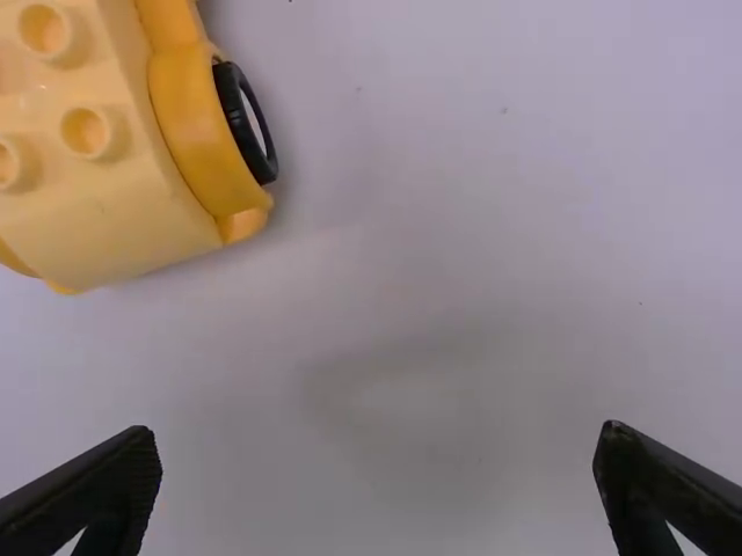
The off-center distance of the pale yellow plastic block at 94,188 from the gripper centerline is 0.049 meters left.
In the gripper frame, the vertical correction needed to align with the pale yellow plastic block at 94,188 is 0.054 meters up.
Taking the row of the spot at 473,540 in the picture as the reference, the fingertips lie above it.
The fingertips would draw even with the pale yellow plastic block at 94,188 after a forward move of 0.007 meters.
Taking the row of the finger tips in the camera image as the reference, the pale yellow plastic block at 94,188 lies above it.
